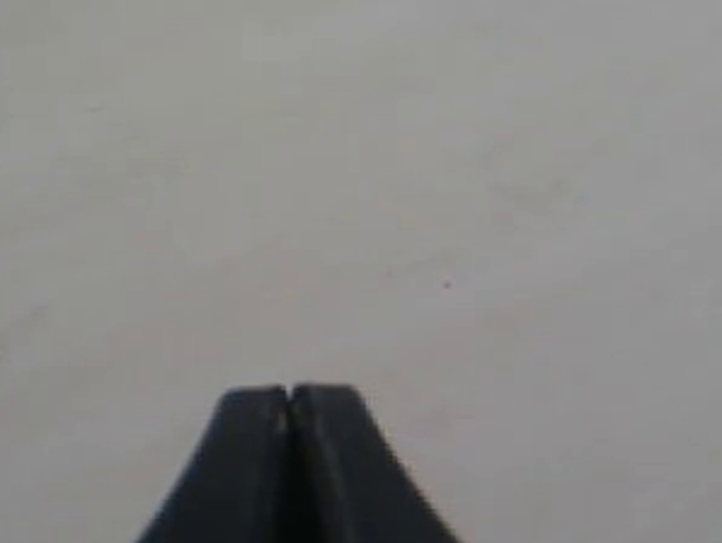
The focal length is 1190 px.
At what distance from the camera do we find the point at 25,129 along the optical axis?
0.470m

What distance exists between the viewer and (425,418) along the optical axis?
33.4cm

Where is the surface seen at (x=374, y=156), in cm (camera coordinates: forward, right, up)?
(42.0, 0.5, 4.1)

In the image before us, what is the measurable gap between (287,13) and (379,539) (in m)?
0.433

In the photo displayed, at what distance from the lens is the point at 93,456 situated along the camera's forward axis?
34.2 cm

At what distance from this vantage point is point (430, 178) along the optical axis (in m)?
0.406

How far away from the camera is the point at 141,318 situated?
38.0cm

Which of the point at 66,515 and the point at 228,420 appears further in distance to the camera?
the point at 66,515

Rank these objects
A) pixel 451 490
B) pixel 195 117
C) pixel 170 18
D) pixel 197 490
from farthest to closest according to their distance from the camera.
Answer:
pixel 170 18 → pixel 195 117 → pixel 451 490 → pixel 197 490

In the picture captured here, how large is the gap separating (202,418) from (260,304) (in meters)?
0.045

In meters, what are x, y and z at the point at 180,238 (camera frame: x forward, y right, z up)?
(0.405, -0.062, 0.011)

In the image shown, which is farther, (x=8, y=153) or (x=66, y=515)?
(x=8, y=153)

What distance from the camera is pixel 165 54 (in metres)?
0.493

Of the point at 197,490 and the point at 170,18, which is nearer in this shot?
the point at 197,490

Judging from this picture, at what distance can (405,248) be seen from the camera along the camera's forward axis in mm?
383

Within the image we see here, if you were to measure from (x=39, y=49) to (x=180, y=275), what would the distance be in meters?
0.178

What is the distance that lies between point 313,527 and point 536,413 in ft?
0.789

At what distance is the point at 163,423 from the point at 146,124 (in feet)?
0.496

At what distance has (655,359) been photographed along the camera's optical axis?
33.6cm

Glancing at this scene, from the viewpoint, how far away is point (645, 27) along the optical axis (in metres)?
0.448

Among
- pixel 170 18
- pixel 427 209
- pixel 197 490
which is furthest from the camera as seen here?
pixel 170 18

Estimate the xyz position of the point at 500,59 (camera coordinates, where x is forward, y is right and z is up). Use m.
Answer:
(0.449, 0.053, 0.080)

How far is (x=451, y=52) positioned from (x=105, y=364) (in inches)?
7.28
